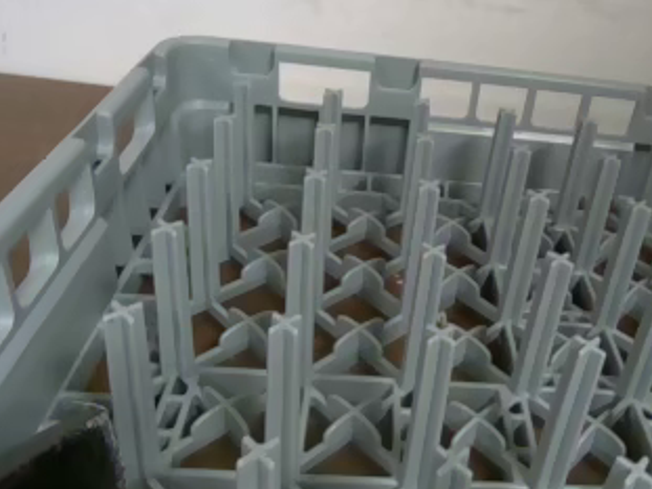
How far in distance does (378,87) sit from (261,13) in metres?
0.176

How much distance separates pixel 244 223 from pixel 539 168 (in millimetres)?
205

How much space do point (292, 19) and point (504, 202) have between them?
0.924ft

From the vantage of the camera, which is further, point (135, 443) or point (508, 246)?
point (508, 246)

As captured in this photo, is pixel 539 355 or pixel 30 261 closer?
pixel 539 355

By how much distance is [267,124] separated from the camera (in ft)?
1.578

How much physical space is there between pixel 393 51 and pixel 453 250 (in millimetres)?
239

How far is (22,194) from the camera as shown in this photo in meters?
0.285

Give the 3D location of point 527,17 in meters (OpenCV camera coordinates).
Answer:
(0.173, -0.195, 0.555)

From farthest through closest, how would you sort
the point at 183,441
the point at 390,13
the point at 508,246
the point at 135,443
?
the point at 390,13
the point at 508,246
the point at 183,441
the point at 135,443

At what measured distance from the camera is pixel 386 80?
463 millimetres

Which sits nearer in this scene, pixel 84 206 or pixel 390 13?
pixel 84 206

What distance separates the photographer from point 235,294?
1.228 feet

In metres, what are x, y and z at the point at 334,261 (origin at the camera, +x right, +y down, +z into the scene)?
(0.006, 0.009, 0.395)

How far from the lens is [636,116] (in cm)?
44.3

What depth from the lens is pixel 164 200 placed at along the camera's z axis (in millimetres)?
434

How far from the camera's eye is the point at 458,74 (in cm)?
45.0

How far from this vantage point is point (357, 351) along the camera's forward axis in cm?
33.8

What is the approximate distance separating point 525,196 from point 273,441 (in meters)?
0.271

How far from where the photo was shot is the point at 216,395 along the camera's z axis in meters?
0.307

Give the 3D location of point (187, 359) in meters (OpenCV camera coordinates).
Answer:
(-0.059, 0.051, 0.321)

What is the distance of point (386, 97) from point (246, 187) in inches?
4.46

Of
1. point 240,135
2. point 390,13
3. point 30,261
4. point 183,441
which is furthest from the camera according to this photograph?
point 390,13
